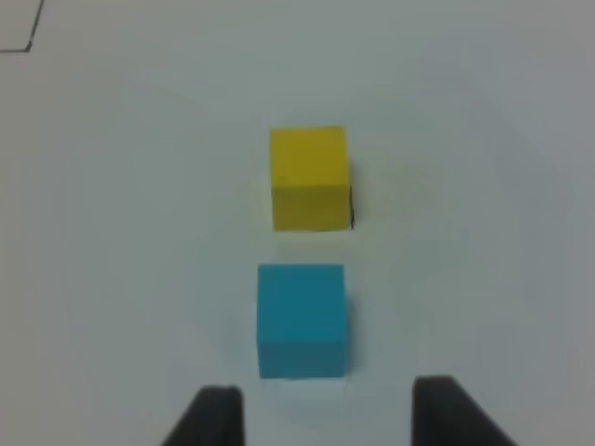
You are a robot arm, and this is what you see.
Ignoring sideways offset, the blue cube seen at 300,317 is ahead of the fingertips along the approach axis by 0.220m.
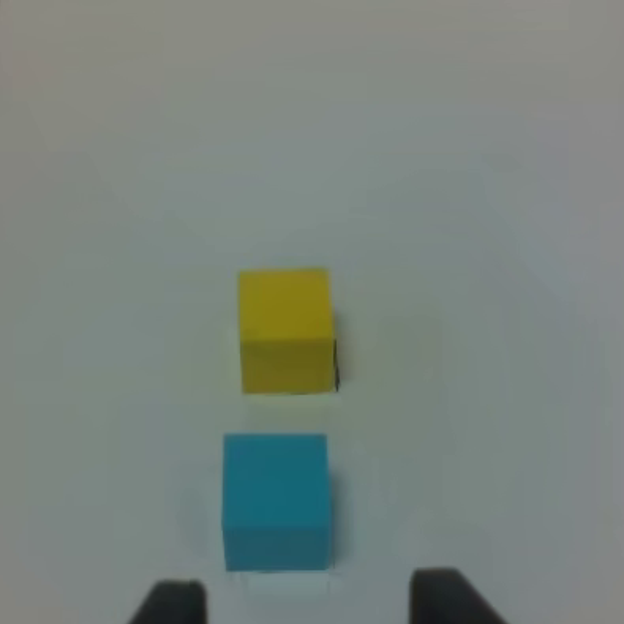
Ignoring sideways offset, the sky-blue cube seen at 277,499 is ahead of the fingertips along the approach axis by 0.219m.
